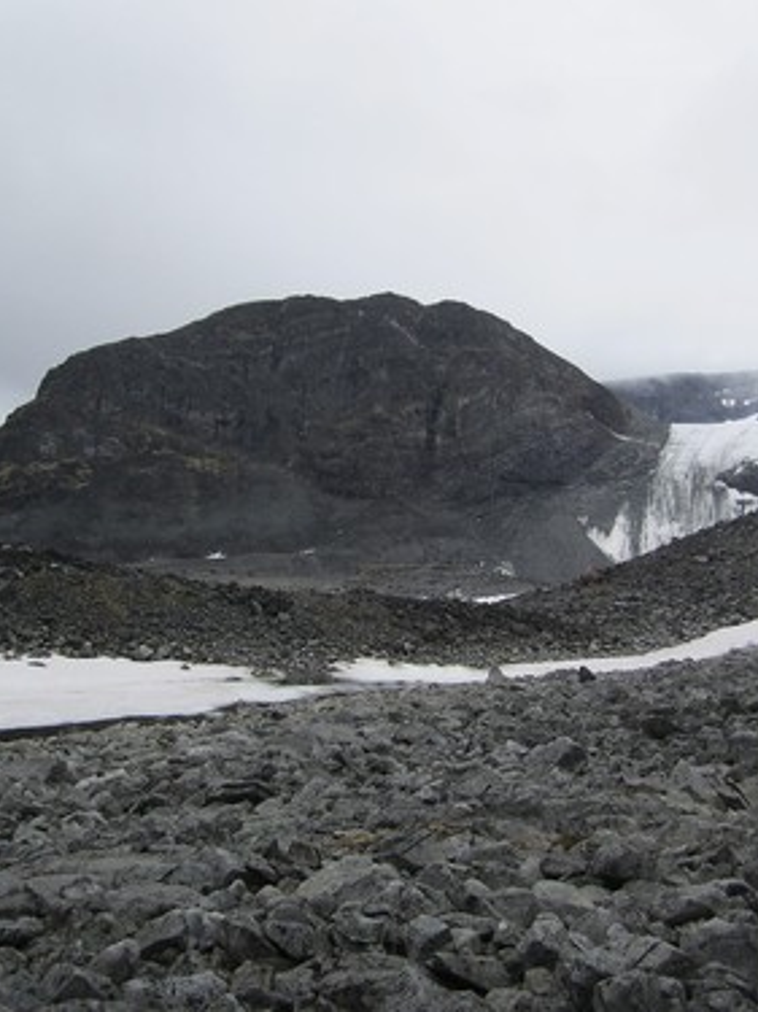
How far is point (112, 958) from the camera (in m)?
4.121
